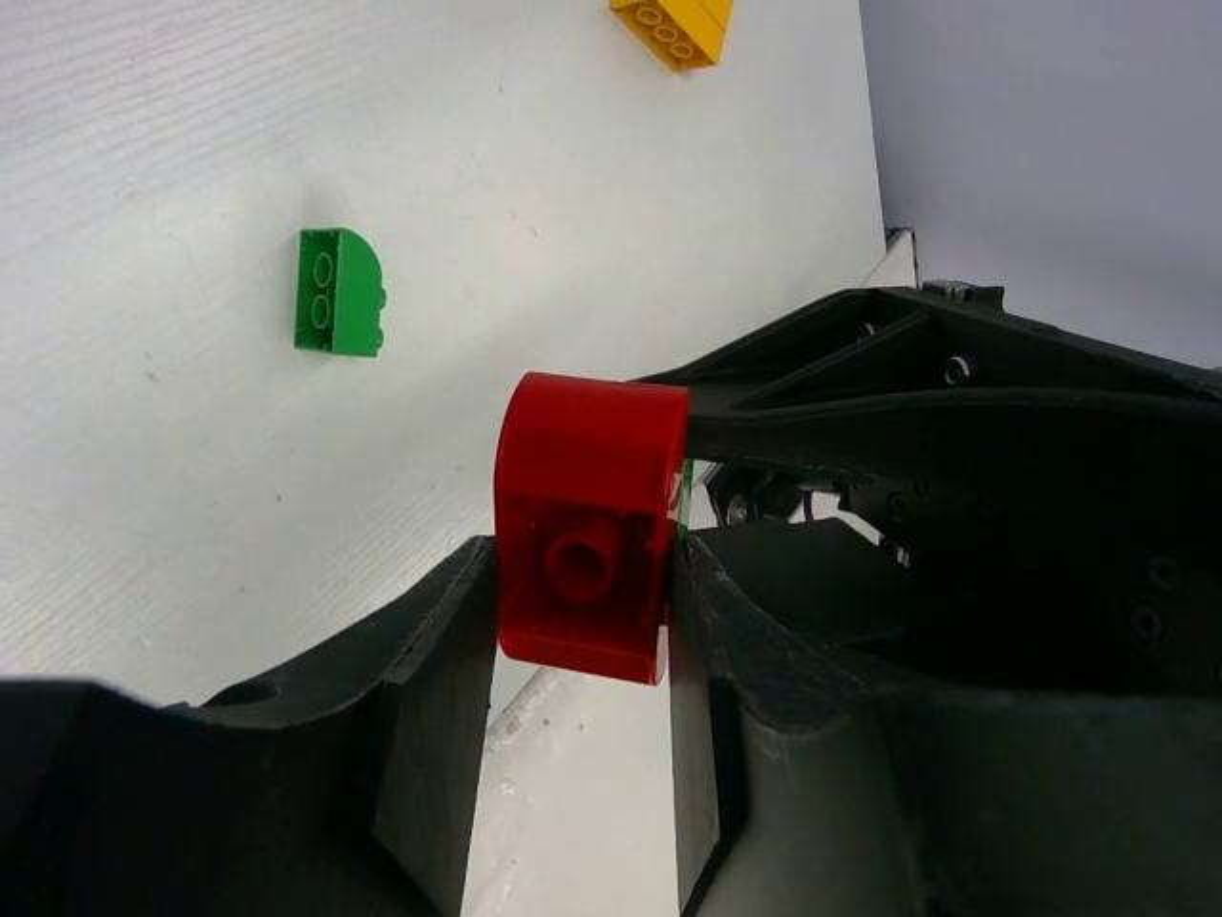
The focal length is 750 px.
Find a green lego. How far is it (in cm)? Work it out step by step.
Location: (340, 297)
Edges: (338, 355), (344, 231)
Size in pixels = sqrt((344 - 338)^2 + (355 - 231)^2) = 124 px
Real size: about 4.6 cm
Depth = focal length * real size / size in pixels = 750 * 4.6 / 124 = 27.8 cm
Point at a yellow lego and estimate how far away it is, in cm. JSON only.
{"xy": [680, 29], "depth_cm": 39.9}
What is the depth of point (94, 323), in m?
0.247
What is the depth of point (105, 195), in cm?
24.3
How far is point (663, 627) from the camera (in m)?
0.142
